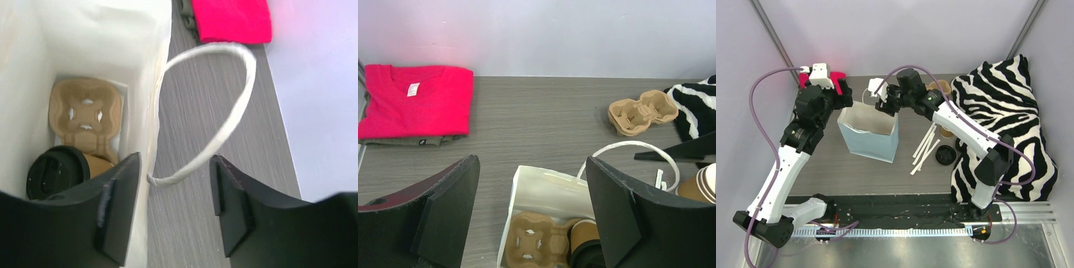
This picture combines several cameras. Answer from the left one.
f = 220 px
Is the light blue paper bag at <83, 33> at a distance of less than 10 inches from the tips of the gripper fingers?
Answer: yes
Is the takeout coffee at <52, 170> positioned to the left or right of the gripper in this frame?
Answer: left
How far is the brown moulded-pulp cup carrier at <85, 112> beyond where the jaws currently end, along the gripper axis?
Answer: 7.5 inches
